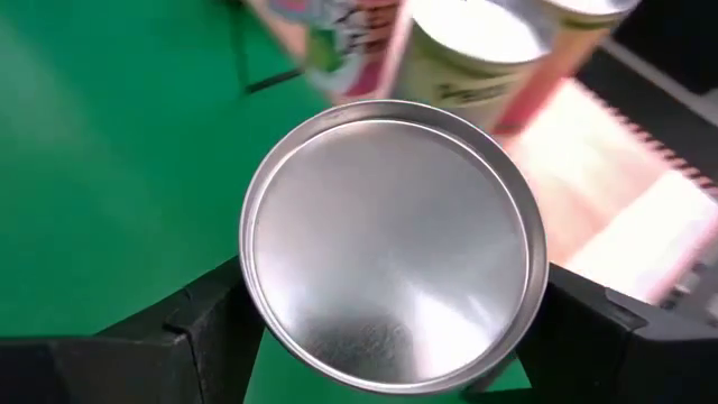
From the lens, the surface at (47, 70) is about 43.0 cm away.
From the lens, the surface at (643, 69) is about 204.8 cm away.
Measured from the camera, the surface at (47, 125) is 39.3 cm away.
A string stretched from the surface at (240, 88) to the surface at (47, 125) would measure 20.8 cm.
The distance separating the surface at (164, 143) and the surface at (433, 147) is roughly 38.2 cm.
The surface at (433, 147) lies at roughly 9.7 cm from the camera.
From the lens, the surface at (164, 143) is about 39.8 cm away.
